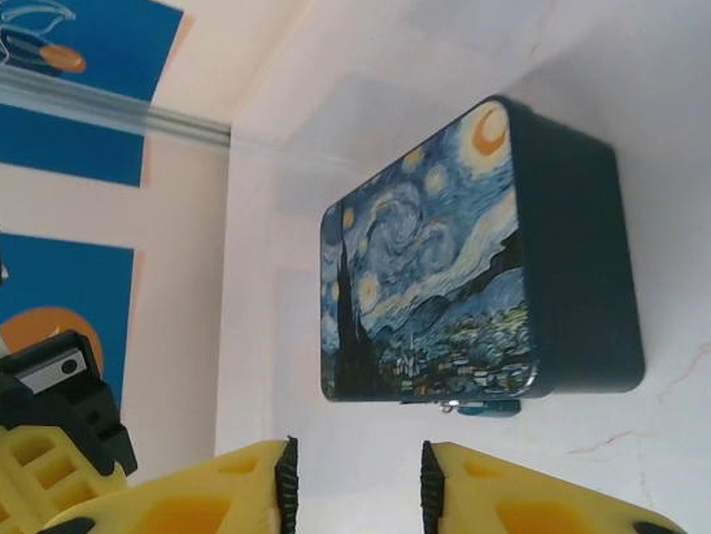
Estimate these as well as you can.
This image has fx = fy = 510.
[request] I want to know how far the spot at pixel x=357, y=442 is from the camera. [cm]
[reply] It's 41.7 cm away.
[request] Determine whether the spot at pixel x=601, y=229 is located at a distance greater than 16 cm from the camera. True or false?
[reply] true
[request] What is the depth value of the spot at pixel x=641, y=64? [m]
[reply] Around 0.244 m.
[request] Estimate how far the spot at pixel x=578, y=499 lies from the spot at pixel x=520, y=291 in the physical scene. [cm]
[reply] That's roughly 13.2 cm.
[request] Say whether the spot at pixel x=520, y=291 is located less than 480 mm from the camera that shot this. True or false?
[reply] true
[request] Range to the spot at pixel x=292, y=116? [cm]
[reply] Estimated at 63.5 cm.
